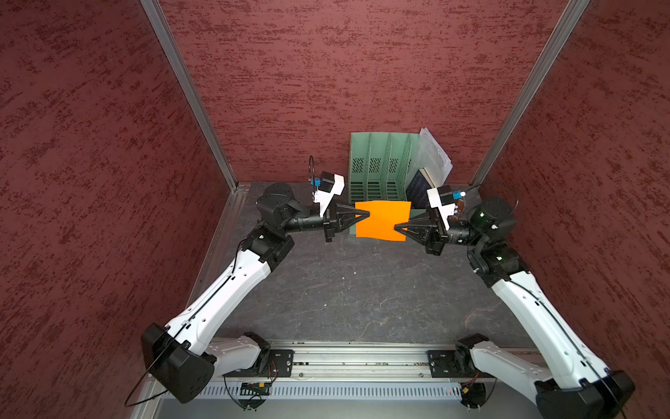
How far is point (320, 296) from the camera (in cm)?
88.7
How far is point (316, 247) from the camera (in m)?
1.013
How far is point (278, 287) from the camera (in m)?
0.906
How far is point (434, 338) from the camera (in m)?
0.806
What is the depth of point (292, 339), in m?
0.802
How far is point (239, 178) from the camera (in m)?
1.253
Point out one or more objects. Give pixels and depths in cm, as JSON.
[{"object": "front aluminium rail", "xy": [332, 364], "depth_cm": 76.7}, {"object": "white paper sheets", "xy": [428, 155], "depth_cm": 100.8}]
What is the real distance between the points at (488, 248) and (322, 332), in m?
0.565
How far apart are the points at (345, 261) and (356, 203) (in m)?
0.481
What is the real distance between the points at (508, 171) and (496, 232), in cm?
69.5
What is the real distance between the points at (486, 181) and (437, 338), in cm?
75.7
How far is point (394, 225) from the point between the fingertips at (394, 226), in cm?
0.3
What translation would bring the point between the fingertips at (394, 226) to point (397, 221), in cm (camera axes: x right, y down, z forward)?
0.5, -1.2, -0.8
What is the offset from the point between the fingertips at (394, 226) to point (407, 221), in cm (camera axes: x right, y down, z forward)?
2.6, -1.3, -1.2
